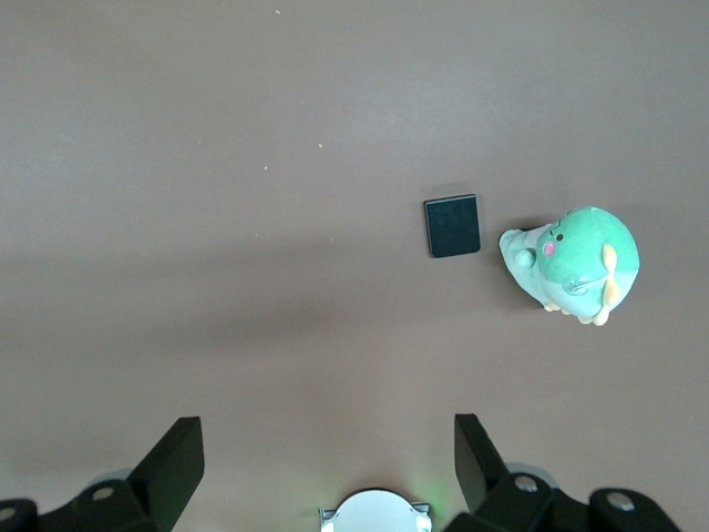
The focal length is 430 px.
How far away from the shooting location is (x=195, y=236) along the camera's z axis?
2.053 ft

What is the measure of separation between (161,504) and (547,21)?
0.66 meters

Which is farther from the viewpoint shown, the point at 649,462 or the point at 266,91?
the point at 649,462

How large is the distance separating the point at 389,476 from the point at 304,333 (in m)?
0.28

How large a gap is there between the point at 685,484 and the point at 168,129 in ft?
3.22

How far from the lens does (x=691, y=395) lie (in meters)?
0.67

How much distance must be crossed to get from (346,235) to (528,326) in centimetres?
30.9

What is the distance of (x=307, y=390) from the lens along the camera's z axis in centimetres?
67.6

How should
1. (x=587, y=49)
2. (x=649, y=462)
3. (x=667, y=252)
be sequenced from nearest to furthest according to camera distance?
(x=587, y=49)
(x=667, y=252)
(x=649, y=462)

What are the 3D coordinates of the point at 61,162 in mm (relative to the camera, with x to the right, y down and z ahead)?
(-422, -151, 606)

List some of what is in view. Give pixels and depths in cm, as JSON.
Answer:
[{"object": "green dinosaur plush", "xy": [576, 261], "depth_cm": 45.8}, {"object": "small black phone", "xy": [452, 224], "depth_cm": 61.0}]

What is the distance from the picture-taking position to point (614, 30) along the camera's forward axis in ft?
1.83

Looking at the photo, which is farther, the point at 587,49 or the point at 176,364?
the point at 176,364

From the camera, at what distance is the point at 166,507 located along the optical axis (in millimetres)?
122

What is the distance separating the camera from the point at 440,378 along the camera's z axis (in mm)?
668

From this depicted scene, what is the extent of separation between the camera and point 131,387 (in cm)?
67.9

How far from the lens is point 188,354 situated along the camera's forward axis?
0.67 metres

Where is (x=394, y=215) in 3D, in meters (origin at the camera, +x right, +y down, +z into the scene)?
(0.054, -0.075, 0.615)
